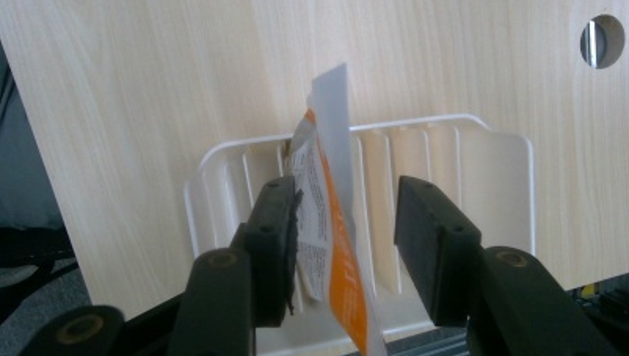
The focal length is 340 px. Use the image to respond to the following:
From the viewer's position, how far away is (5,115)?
0.32m

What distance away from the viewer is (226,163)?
28.7cm

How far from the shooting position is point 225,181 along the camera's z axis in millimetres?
290

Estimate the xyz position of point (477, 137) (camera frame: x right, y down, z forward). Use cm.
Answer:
(13.2, -3.3, 27.5)

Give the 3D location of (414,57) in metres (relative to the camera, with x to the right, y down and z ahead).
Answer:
(0.090, -0.108, 0.304)

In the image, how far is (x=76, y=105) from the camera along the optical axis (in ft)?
0.88

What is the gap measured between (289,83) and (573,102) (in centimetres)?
28.4

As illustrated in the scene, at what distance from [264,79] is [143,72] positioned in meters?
0.10

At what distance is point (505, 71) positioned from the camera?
1.052 ft

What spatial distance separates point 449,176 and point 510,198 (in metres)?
0.06

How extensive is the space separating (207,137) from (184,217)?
7.2 cm

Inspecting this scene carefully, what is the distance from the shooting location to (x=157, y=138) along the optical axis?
0.28 m

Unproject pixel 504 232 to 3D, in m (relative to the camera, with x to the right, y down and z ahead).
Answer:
(0.149, 0.043, 0.265)

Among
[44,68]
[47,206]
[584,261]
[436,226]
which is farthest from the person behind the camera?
[584,261]

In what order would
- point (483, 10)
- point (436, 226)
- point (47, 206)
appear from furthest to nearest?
point (47, 206) > point (483, 10) > point (436, 226)

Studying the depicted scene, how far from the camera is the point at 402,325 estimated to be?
0.24 m

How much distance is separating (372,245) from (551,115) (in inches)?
8.71

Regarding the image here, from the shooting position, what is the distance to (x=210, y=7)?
273 millimetres

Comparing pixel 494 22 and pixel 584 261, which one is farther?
pixel 584 261

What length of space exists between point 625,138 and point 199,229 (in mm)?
430

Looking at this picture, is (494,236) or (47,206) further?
(47,206)

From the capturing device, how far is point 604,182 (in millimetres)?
358

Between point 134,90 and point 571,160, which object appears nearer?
point 134,90
